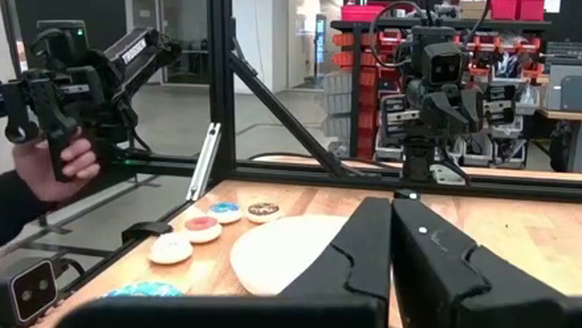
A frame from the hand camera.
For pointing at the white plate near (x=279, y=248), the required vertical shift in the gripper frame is down.
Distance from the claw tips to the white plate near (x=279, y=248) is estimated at 431 millimeters.
